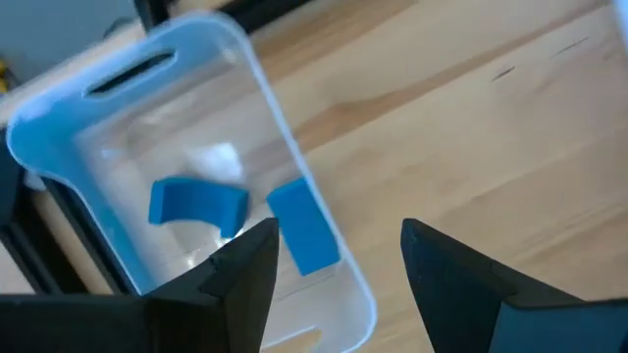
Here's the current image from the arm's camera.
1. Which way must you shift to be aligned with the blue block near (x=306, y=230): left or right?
left
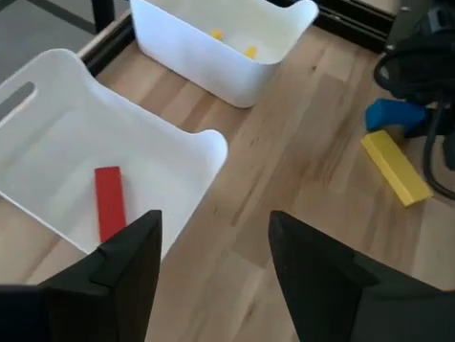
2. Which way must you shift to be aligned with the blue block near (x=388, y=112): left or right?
right
